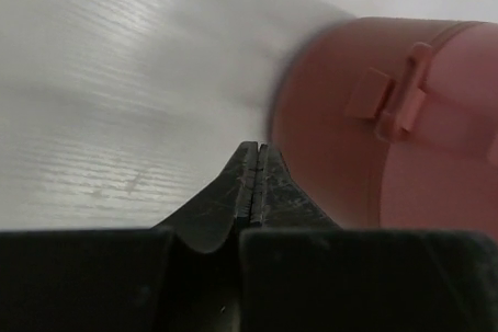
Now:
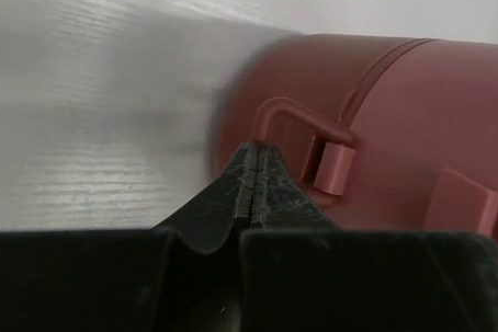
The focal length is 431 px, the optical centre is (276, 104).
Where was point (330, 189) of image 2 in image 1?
[402, 125]
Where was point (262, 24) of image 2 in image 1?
[331, 4]
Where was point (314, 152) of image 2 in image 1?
[388, 96]
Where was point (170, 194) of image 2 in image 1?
[231, 141]
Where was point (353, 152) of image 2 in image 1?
[424, 98]
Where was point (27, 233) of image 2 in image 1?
on the gripper
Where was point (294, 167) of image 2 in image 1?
[368, 107]
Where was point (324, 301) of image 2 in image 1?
on the gripper
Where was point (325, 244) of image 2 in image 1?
on the gripper
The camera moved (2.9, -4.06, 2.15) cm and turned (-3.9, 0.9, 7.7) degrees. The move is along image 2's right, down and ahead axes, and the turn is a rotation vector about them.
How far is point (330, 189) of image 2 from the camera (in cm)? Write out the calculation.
Match in image 1: (402, 125)
Lens distortion: small
With the camera's turn undone = (402, 125) rotated by (3.9, -0.9, -7.7) degrees = (394, 79)
Parallax in y = 79 - 189 = -110 px
Pixels from centre = 79 - 104 = -25 px
Depth = (focal length * move down - pixels from centre * move ahead) / parallax = (431 * (-4.06) - (-25) * 2.15) / (-110) = (-1749.86 - (-53.75)) / (-110) = -1696.11 / (-110) = 15.4 cm
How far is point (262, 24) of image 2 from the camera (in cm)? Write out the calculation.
Match in image 1: (331, 4)
Lens distortion: small
With the camera's turn undone = (331, 4) rotated by (3.9, -0.9, -7.7) degrees = (309, -33)
Parallax in y = -33 - 24 = -57 px
Pixels from centre = -33 - 104 = -137 px
Depth = (focal length * move down - pixels from centre * move ahead) / parallax = (431 * (-4.06) - (-137) * 2.15) / (-57) = (-1749.86 - (-294.55)) / (-57) = -1455.31 / (-57) = 25.5 cm
